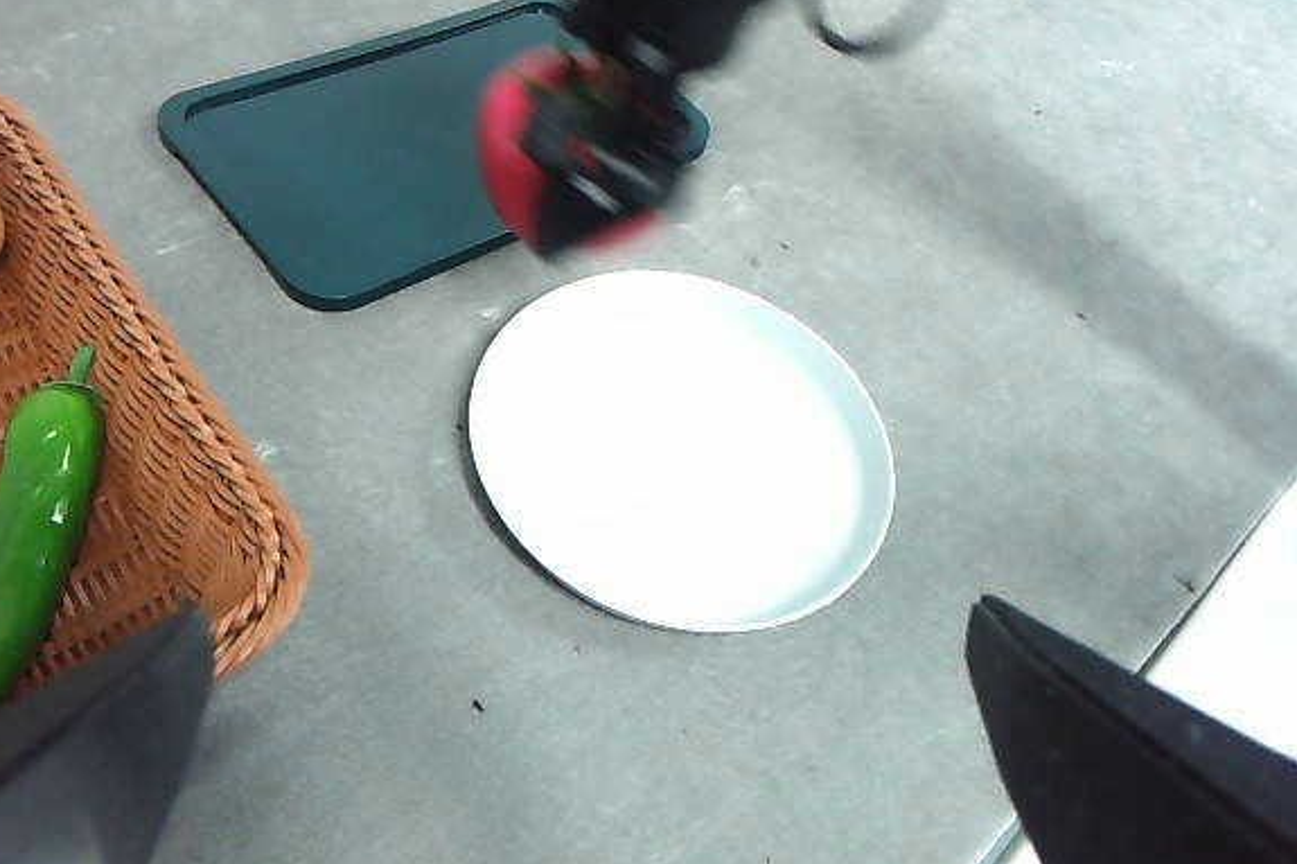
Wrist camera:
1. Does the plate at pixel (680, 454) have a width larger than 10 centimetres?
Yes
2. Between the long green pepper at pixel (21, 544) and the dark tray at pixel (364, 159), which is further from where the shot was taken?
The dark tray
